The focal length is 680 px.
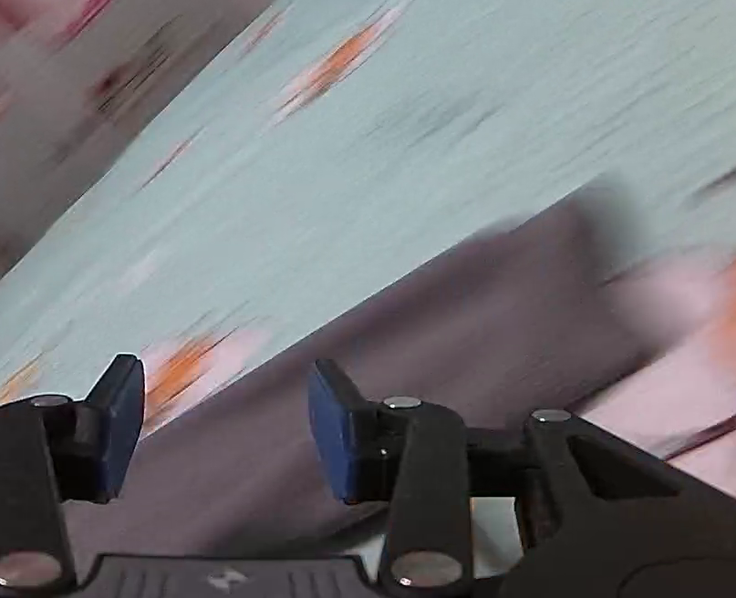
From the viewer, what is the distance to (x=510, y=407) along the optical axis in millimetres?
176

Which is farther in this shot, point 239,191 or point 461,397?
point 239,191

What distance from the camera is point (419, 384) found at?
20.5 cm

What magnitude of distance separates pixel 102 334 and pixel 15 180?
6.330 feet

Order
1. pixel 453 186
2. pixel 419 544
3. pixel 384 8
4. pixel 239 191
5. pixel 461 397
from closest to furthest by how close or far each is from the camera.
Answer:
pixel 419 544, pixel 461 397, pixel 453 186, pixel 239 191, pixel 384 8

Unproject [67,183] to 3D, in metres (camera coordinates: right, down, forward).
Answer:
(-1.034, -0.389, 2.157)

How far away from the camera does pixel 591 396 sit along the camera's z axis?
0.535ft

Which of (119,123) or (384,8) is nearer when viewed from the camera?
(384,8)

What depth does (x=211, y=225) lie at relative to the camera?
0.511 meters

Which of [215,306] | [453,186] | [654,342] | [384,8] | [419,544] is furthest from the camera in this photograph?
[384,8]

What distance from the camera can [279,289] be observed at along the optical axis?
1.122 ft

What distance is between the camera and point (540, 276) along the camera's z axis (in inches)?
7.80

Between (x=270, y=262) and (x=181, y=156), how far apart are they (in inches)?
18.85

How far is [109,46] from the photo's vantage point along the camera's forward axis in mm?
2012

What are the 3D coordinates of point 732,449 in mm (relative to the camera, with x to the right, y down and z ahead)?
(77, 33, 125)

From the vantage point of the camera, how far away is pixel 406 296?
0.736 feet

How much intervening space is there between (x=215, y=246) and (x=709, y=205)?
0.357 metres

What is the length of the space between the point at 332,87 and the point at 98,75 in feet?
5.949

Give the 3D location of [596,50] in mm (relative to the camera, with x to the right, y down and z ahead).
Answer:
(104, -104, 272)

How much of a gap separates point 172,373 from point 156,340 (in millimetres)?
65

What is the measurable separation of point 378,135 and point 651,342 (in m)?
0.269

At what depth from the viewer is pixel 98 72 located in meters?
2.035

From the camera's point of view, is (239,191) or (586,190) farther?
(239,191)
